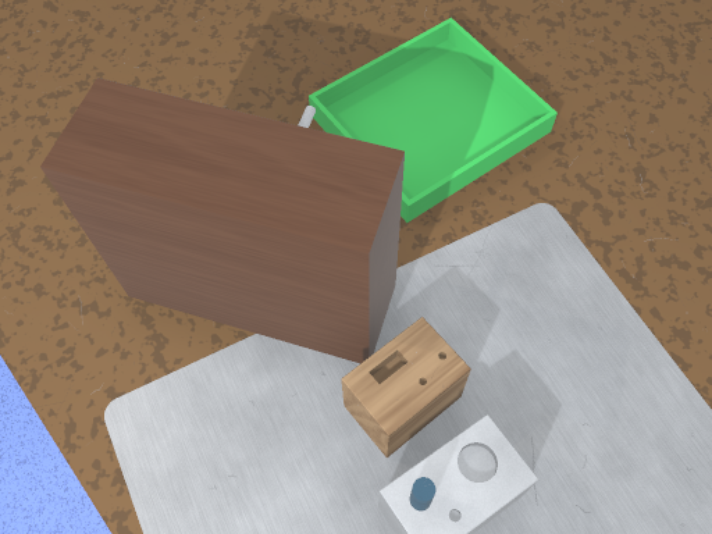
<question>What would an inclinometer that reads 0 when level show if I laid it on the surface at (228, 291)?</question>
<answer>90 deg</answer>
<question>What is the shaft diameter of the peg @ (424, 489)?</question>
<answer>0.01 meters</answer>
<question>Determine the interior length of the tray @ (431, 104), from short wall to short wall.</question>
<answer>0.13 meters</answer>
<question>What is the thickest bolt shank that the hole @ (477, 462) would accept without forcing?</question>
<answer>0.02 meters</answer>
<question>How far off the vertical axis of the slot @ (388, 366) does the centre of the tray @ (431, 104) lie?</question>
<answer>0.22 meters</answer>
